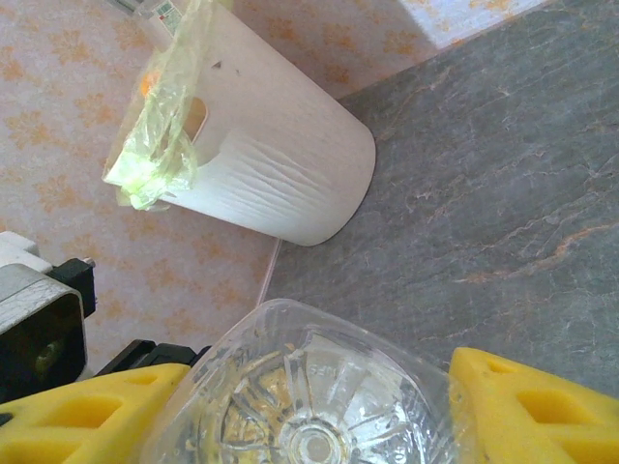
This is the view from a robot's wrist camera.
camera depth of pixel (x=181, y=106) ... 36.5 centimeters.
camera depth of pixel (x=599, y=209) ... 29.7 centimeters.
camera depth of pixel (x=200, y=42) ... 36.8 centimeters.
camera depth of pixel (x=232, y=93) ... 39.4 centimeters.
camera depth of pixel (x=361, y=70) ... 61.8 centimeters.
